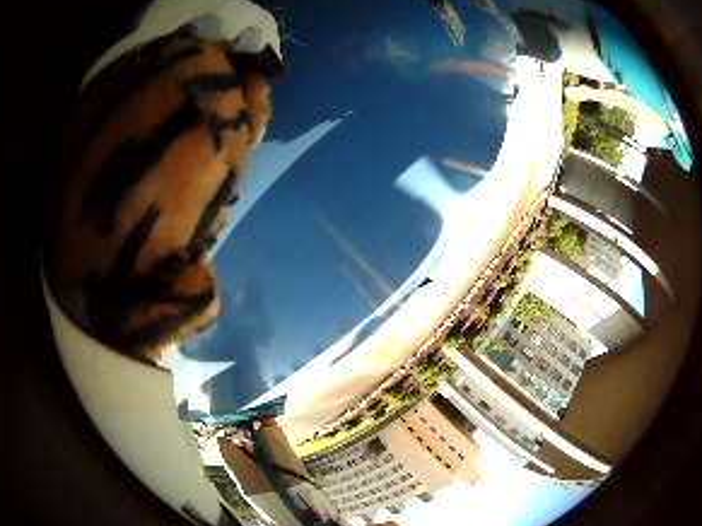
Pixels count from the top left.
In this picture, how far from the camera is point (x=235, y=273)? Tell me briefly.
104 millimetres or so.
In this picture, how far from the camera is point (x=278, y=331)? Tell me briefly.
154 millimetres or so.
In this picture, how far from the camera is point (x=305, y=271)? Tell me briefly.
131 millimetres or so.
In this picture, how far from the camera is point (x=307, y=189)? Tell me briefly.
97 millimetres or so.
